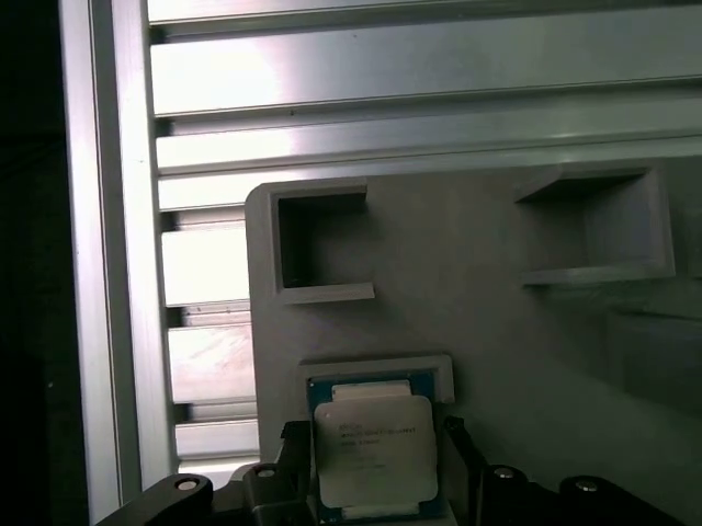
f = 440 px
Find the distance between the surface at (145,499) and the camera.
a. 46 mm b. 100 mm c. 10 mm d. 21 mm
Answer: b. 100 mm
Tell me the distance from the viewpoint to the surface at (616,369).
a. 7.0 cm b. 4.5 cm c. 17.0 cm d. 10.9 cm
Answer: c. 17.0 cm
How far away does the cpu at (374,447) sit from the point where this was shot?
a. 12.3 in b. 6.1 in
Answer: b. 6.1 in
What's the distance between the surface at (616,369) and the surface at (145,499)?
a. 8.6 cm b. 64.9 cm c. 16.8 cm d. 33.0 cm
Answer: c. 16.8 cm
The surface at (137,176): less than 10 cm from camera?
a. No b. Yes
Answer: a. No
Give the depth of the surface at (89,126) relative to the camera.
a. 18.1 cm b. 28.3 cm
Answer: a. 18.1 cm
